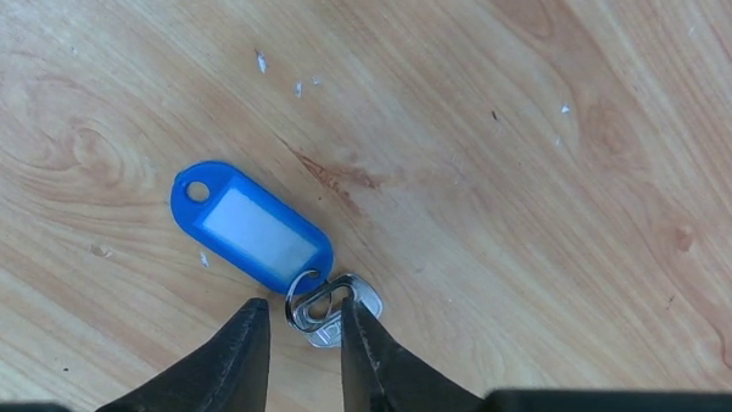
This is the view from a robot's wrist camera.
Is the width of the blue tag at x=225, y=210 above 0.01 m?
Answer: yep
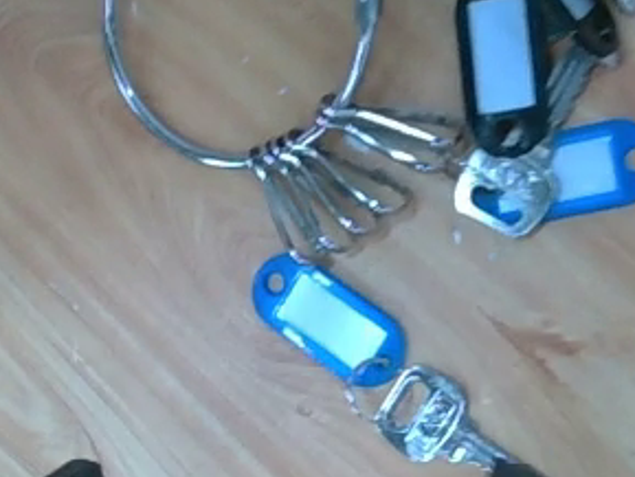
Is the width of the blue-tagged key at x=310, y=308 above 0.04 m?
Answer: nope
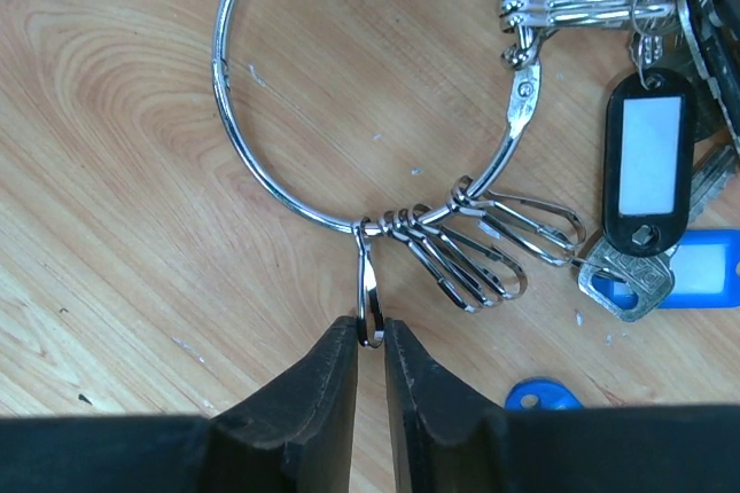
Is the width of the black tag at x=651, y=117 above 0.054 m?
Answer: nope
